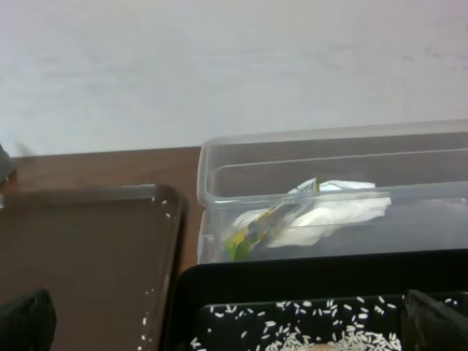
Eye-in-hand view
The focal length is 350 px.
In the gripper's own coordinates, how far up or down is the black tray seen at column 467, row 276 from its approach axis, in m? 0.111 down
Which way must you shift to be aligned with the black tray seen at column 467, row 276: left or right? right
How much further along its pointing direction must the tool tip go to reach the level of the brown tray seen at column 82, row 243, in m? 0.261
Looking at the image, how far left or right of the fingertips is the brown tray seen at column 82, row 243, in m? 0.159 to the left
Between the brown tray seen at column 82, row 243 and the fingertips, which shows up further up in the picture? the brown tray seen at column 82, row 243
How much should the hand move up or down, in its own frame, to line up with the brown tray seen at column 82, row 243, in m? 0.145 down
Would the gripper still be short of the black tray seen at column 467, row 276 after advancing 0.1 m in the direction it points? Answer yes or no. yes
